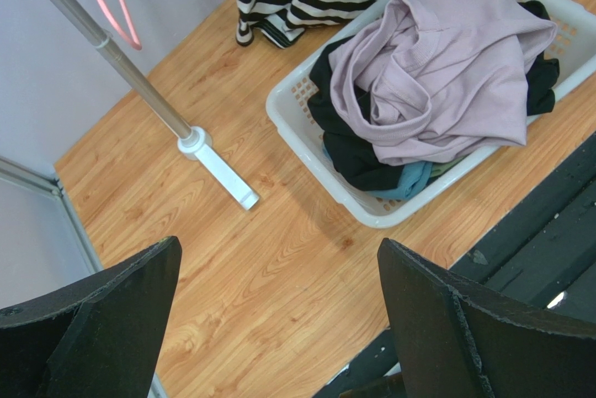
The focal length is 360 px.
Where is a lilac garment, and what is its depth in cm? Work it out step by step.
Location: (438, 58)
Endpoints: (330, 82), (526, 82)
Apparent size = 526 - 330 = 196 px
True size ≈ 21.1 cm
Distance from the camera = focal length × true size / apparent size = 360 × 21.1 / 196 = 38.8 cm
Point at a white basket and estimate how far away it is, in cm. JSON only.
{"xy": [583, 47], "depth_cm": 40.5}
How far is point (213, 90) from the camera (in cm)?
70.4
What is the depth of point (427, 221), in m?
0.483
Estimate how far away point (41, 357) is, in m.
0.063
